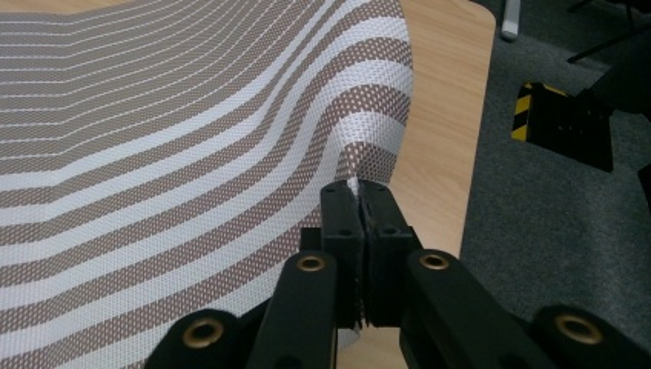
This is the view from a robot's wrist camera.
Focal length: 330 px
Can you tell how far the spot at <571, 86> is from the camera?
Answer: 1398mm
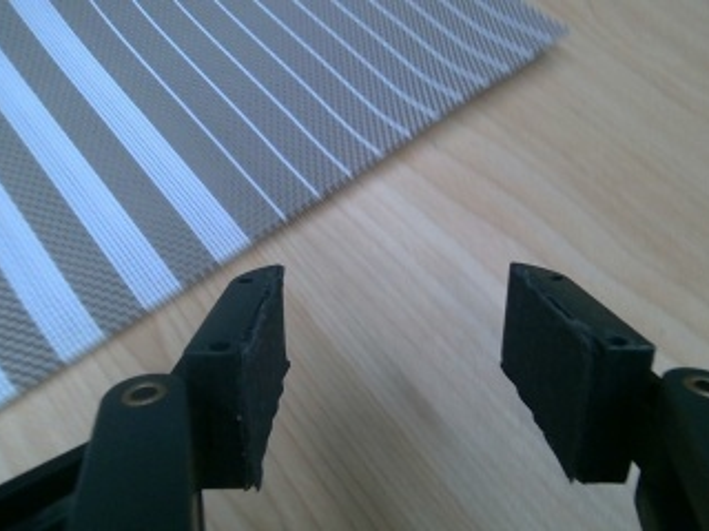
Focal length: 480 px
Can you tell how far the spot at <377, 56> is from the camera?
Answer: 188mm
